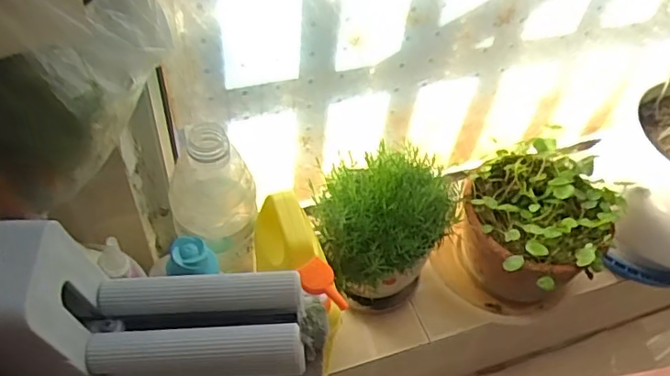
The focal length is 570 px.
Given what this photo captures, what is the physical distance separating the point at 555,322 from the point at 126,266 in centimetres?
73.5

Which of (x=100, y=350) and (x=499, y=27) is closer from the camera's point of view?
(x=100, y=350)

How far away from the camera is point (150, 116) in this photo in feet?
1.838

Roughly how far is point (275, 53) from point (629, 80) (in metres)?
0.591

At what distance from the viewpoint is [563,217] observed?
0.724m

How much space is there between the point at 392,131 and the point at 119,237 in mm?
364

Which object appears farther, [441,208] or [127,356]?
[441,208]

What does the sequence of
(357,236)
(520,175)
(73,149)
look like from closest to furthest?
(73,149) → (357,236) → (520,175)

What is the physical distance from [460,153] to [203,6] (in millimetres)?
477

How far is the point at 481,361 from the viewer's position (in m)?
0.895

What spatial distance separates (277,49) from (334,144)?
178 millimetres

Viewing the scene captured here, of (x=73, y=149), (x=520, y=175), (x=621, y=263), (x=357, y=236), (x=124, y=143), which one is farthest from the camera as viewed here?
(x=621, y=263)

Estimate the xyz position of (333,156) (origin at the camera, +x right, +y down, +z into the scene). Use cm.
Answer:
(-0.2, -4.2, 75.6)

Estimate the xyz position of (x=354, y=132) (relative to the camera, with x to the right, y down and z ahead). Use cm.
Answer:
(2.6, -7.2, 74.2)

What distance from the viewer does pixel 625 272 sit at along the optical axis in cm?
83.3

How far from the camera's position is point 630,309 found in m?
1.000

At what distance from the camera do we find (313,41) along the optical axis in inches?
23.93

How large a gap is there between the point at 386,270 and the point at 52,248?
0.402 m

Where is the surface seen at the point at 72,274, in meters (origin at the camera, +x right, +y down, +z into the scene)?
(-0.136, 0.045, 0.297)

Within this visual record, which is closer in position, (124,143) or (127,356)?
(127,356)

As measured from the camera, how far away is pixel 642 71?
87.7cm

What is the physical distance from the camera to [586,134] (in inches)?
38.06

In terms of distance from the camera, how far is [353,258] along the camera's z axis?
62.8 cm
